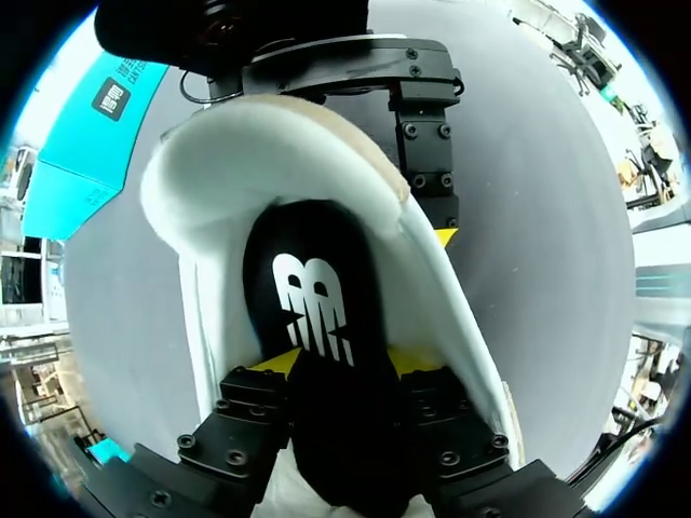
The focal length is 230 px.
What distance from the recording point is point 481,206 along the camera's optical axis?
0.436 ft

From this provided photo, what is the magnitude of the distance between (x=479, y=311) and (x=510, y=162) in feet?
0.40

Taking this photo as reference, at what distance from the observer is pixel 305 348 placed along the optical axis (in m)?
0.10

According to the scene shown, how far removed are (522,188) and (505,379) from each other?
0.15m

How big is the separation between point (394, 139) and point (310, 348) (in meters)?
0.14

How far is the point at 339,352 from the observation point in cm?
10.1

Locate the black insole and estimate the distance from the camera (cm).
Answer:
[314,301], 9.7 cm

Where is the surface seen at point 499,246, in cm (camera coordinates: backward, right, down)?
(-13.1, 10.7, -1.2)

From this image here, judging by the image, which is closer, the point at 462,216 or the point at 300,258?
the point at 300,258

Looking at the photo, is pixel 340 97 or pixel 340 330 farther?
pixel 340 97

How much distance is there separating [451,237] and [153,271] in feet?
0.78

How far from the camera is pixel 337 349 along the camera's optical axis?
101 mm

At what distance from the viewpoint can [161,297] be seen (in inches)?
5.78

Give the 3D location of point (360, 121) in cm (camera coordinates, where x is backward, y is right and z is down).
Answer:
(-14.2, 1.2, -10.4)

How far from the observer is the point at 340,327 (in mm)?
100

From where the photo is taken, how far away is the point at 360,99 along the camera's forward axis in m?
0.14

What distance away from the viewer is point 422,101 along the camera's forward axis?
6.1 cm

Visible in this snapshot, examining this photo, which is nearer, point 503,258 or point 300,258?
point 300,258
